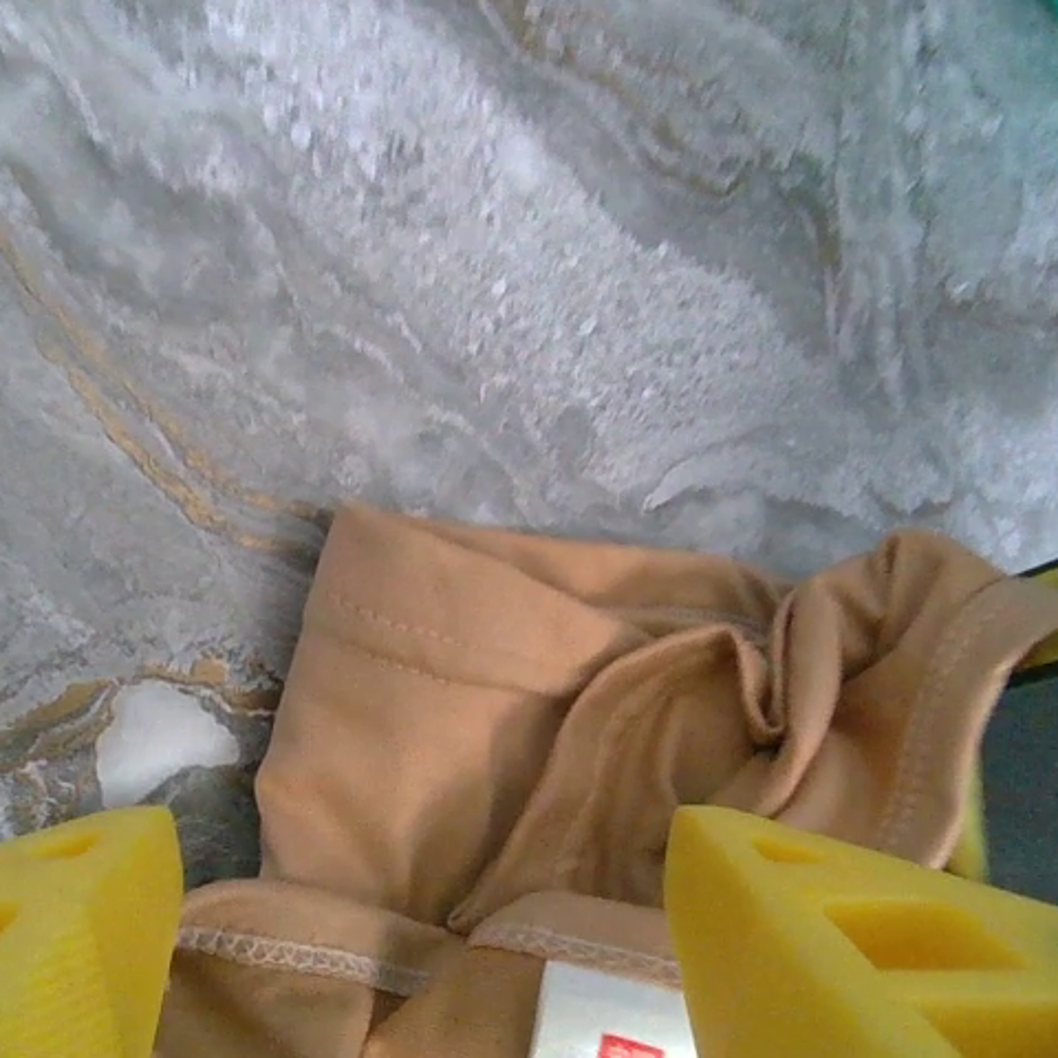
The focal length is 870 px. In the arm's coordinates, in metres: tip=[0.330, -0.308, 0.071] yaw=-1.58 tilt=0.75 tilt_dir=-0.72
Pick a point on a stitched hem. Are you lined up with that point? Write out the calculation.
Stitched hem: at (333, 957)
Spot straight below the gripper: (276, 787)
Offset right in the image ≈ 0.007 m
Offset up in the image ≈ -0.024 m
Image right, in the arm's axes = (cos(yaw), sin(yaw)) = (cos(-1.58), sin(-1.58)) = (-0.009, -1.000)
Image up, in the arm's axes = (-sin(yaw), cos(yaw)) = (1.000, -0.009)
Move = offset right × image right + offset up × image up = 0.007 × (-0.009, -1.000) + (-0.024) × (1.000, -0.009) = (-0.024, -0.007) m
Target = tip + move = (0.330, -0.308) + (-0.024, -0.007) = (0.306, -0.315) m
Length of the move = √((-0.024)² + (-0.007)²) = 0.025 m
Lined up (within 0.02 m)? 0.025 ≥ 0.02, so no
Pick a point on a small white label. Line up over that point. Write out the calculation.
Small white label: at (609, 1017)
Spot straight below the gripper: (276, 787)
Offset right in the image ≈ 0.037 m
Offset up in the image ≈ -0.030 m
Image right, in the arm's axes = (cos(yaw), sin(yaw)) = (cos(-1.58), sin(-1.58)) = (-0.009, -1.000)
Image up, in the arm's axes = (-sin(yaw), cos(yaw)) = (1.000, -0.009)
Move = offset right × image right + offset up × image up = 0.037 × (-0.009, -1.000) + (-0.030) × (1.000, -0.009) = (-0.030, -0.037) m
Target = tip + move = (0.330, -0.308) + (-0.030, -0.037) = (0.300, -0.345) m
Length of the move = √((-0.030)² + (-0.037)²) = 0.048 m
Already lined up (within 0.02 m)? 0.048 ≥ 0.02, so no
